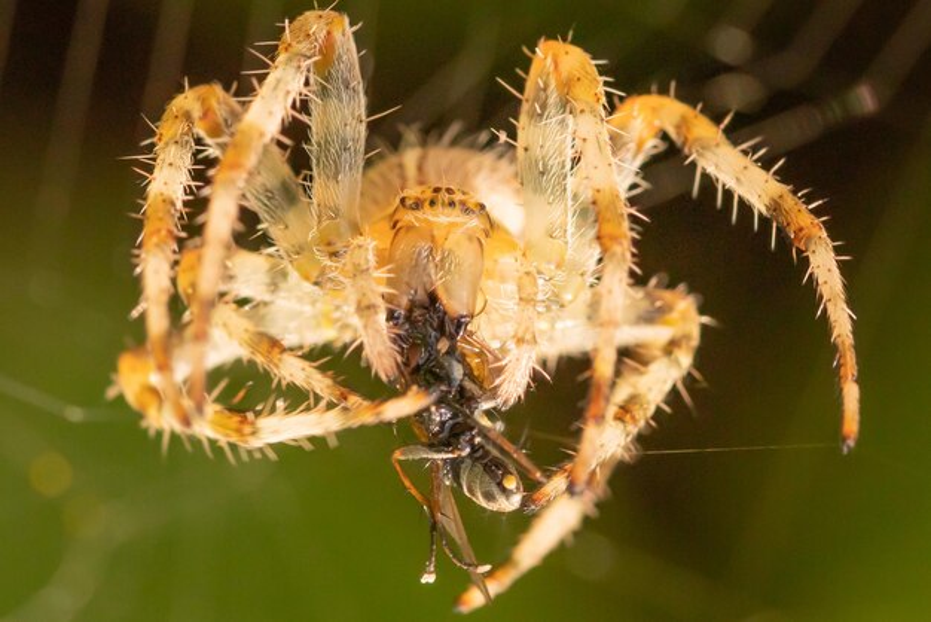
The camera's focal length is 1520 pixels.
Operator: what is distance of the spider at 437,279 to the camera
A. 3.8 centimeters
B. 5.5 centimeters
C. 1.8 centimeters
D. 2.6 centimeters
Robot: A.
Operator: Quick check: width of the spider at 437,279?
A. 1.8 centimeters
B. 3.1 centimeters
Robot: A.
